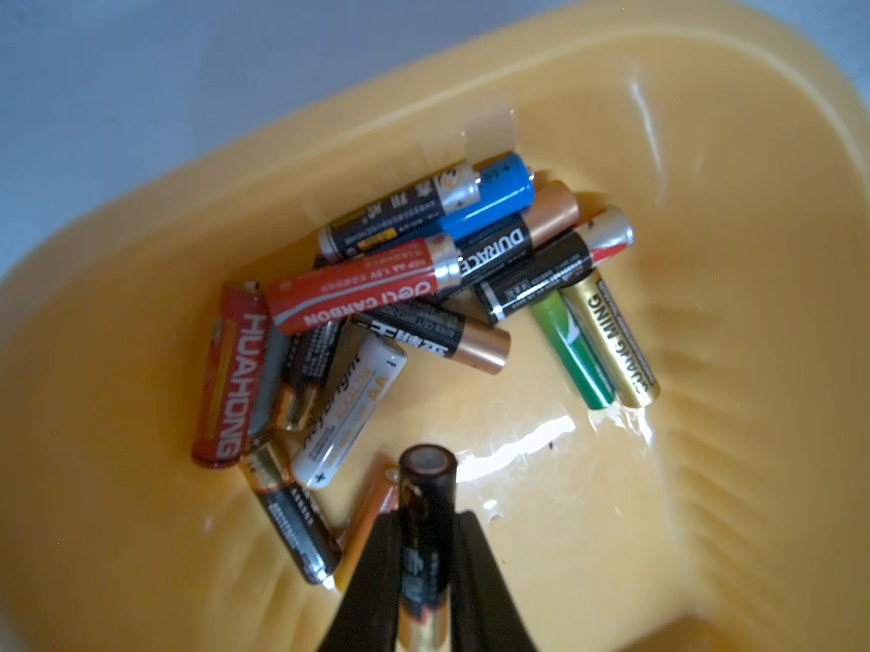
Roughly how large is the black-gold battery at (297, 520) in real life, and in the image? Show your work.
Real size ≈ 5.2 cm
Edges: (254, 445), (333, 581)
Size in pixels = √((333 - 254)² + (581 - 445)²) = 157 px
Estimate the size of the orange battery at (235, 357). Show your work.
Real size ≈ 4.8 cm
Edges: (218, 468), (248, 281)
Size in pixels = √((248 - 218)² + (468 - 281)²) = 189 px
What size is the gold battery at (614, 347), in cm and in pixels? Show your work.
Real size ≈ 4.6 cm
Edges: (579, 281), (645, 405)
Size in pixels = √((645 - 579)² + (405 - 281)²) = 140 px
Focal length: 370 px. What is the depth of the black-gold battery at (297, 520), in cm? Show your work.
Distance from the camera = focal length · real size / size in pixels = 370 · 5.2 / 157 = 12.3 cm
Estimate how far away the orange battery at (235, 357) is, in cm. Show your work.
Distance from the camera = focal length · real size / size in pixels = 370 · 4.8 / 189 = 9.4 cm
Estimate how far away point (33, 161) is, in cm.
10.0
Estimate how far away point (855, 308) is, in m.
0.067
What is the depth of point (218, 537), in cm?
10.3
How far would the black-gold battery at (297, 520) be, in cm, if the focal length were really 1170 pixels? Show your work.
Distance from the camera = focal length · real size / size in pixels = 1170 · 5.2 / 157 = 38.8 cm
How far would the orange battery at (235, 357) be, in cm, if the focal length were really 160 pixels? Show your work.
Distance from the camera = focal length · real size / size in pixels = 160 · 4.8 / 189 = 4.1 cm
